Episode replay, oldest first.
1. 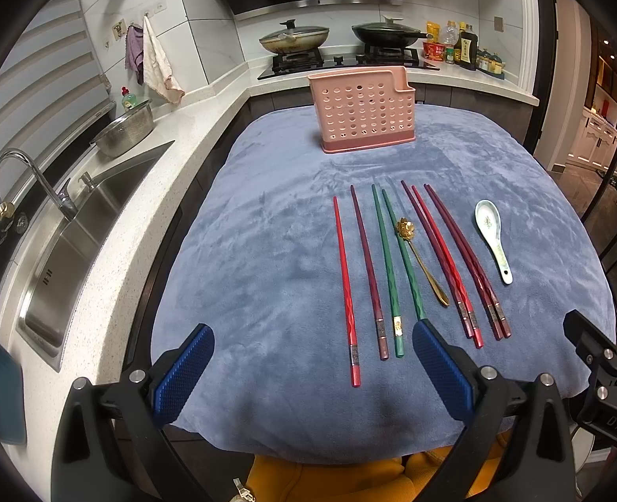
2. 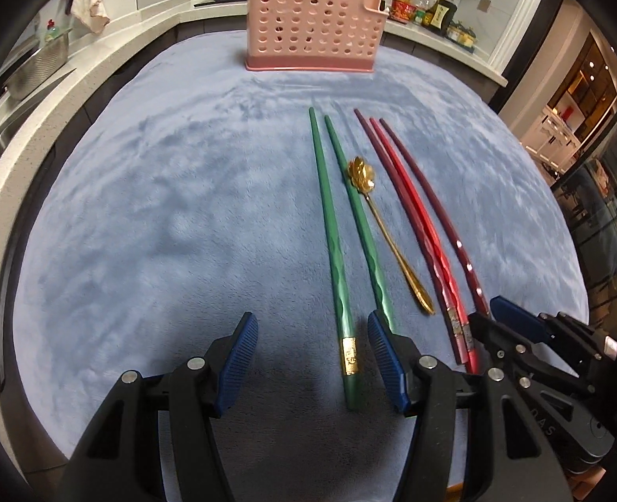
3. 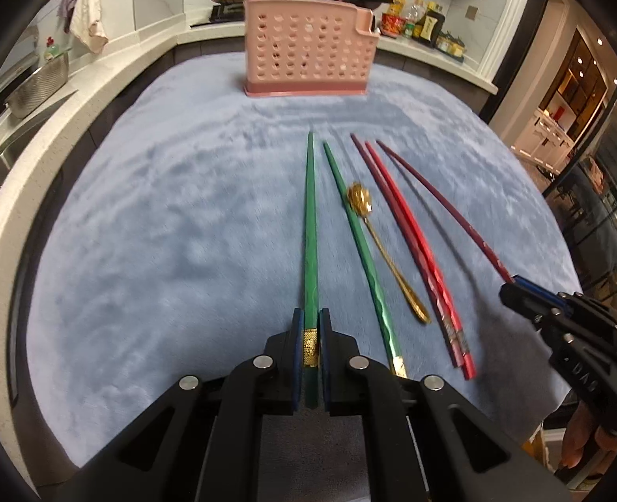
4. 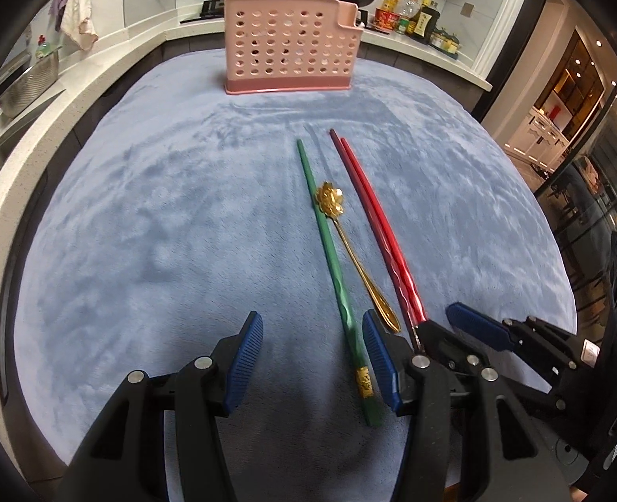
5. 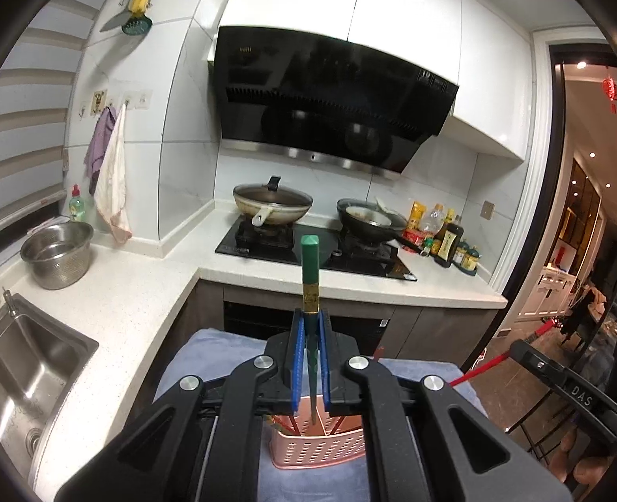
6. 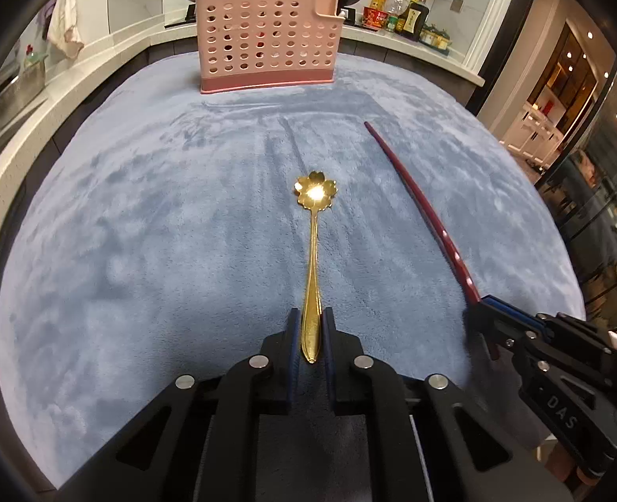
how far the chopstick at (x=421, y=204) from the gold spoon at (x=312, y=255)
4.0 inches.
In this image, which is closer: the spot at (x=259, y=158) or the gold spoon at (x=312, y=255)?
The gold spoon at (x=312, y=255).
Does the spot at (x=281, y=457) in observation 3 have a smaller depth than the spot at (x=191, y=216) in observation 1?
Yes.
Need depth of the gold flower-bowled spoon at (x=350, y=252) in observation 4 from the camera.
6.7 inches.
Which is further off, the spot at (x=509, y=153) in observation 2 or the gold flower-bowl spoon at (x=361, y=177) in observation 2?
The spot at (x=509, y=153) in observation 2.
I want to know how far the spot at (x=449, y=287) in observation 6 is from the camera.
5.6 inches.
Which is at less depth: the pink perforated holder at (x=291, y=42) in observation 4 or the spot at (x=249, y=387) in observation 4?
The spot at (x=249, y=387) in observation 4.
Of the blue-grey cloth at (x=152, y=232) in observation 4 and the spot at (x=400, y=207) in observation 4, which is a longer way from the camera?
The spot at (x=400, y=207) in observation 4.
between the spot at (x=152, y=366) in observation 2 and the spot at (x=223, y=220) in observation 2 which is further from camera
The spot at (x=223, y=220) in observation 2.
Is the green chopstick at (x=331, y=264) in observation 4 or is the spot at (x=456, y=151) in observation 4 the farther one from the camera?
The spot at (x=456, y=151) in observation 4.
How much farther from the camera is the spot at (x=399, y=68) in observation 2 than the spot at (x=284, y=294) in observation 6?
7.0 inches.
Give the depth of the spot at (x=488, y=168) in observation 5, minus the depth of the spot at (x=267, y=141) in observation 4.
33.4 inches.
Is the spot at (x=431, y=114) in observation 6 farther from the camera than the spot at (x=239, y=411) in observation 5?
Yes.
